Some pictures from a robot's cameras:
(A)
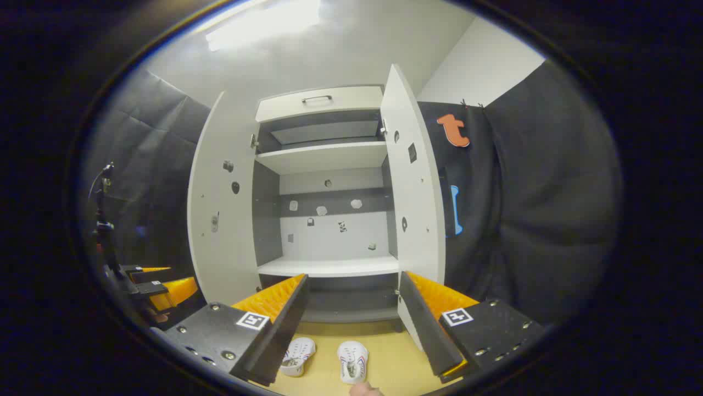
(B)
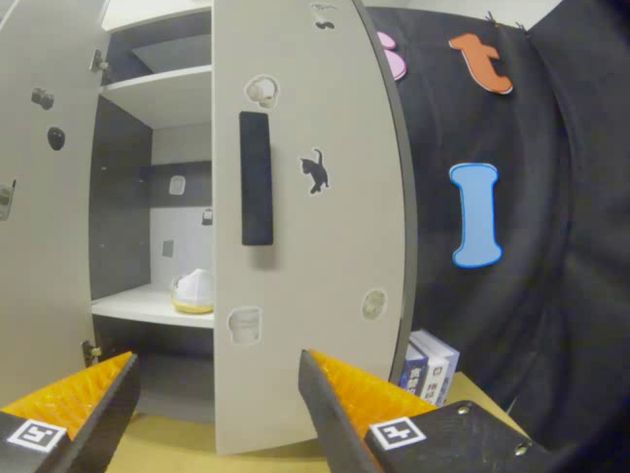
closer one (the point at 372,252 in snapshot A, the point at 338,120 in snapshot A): the point at 338,120 in snapshot A
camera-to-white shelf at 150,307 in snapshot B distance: 45.2 cm
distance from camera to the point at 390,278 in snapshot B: 39.8 cm
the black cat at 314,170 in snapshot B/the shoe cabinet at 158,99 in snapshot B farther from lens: the shoe cabinet
